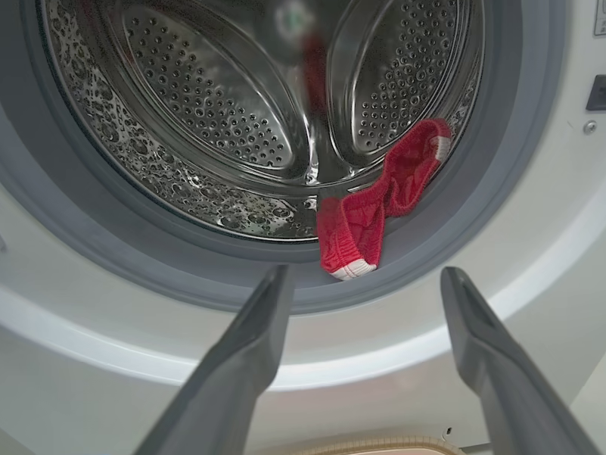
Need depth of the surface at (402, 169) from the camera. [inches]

It's 12.4 in away.

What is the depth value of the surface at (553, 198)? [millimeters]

That's 239 mm.

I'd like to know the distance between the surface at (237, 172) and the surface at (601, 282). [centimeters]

Somewhere around 53.6 cm.

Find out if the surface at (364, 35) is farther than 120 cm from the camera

nope

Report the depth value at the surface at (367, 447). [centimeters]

Close to 35.7 cm.

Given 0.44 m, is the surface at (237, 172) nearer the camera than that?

nope

